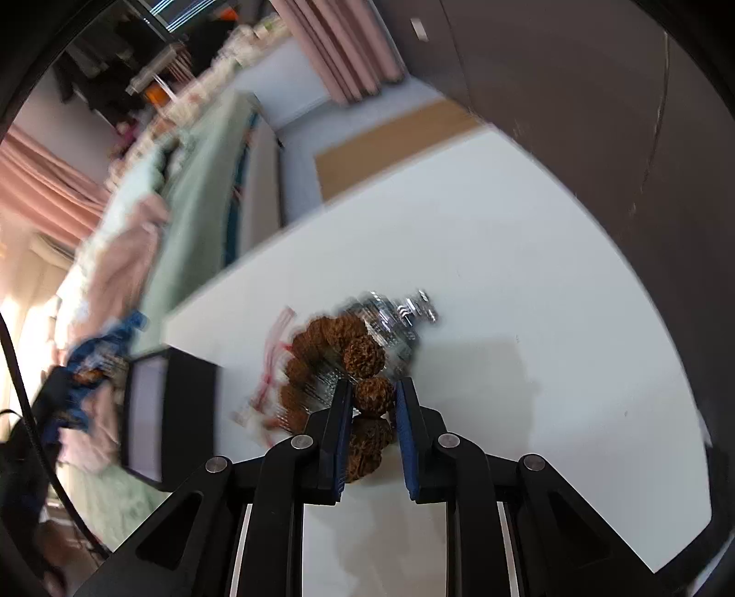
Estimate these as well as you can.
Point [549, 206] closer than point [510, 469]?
no
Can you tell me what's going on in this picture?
A black gripper is reaching toward a string of rough brown beads on a white tabletop, with a cluttered bed and pink curtains in the blurry background.
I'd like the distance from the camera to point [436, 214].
~193 millimeters
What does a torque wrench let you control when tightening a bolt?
How much torque is applied
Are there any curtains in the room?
Yes, there are pink curtains in the background.
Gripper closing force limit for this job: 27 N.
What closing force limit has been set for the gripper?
The closing force limit is 27 N.
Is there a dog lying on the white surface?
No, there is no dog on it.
